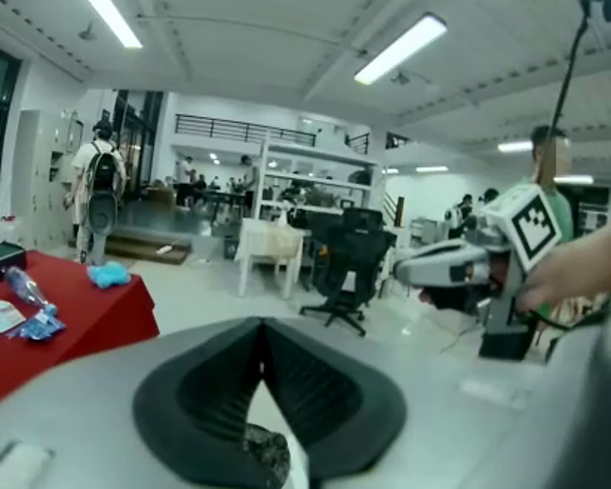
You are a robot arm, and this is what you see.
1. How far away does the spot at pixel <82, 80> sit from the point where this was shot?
It's roughly 185.8 centimeters from the lens.
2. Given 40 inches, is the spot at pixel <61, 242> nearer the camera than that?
No
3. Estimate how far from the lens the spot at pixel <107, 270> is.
58.3 centimeters from the camera.
